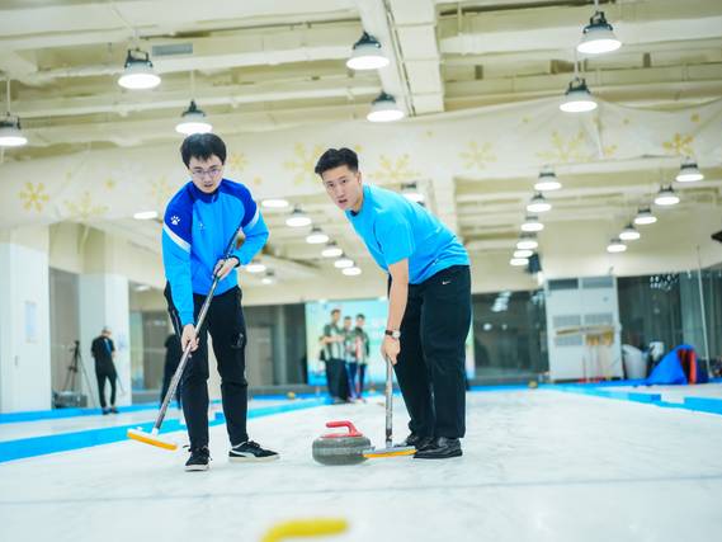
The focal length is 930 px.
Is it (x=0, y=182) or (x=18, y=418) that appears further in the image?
(x=18, y=418)

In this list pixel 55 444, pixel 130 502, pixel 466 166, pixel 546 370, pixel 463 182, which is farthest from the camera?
pixel 546 370

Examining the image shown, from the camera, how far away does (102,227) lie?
61.4ft

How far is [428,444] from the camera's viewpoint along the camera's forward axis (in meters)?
3.57

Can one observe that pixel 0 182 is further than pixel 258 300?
No

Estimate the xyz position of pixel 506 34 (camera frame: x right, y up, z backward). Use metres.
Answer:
(1.42, 2.30, -9.09)

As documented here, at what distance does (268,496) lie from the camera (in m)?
2.56

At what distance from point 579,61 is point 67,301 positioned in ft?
45.9

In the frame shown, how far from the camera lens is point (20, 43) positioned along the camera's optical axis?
356 inches

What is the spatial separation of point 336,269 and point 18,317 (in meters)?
14.2

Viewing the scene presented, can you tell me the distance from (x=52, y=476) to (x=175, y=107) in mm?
9269

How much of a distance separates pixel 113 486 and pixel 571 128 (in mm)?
7527

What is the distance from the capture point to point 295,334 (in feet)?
94.1

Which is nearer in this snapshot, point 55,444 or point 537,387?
point 55,444

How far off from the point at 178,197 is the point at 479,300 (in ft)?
78.3

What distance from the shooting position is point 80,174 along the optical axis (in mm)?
10372

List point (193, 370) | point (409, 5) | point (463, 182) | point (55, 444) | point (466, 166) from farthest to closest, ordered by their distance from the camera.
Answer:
point (463, 182) → point (466, 166) → point (409, 5) → point (55, 444) → point (193, 370)

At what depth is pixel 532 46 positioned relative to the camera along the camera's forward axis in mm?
9456

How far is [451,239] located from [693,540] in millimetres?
2151

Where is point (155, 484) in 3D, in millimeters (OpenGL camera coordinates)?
(-673, -697, -3045)

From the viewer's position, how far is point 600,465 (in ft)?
9.89

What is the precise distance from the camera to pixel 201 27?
945cm

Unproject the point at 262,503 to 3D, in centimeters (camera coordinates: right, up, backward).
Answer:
(-26, -61, -244)
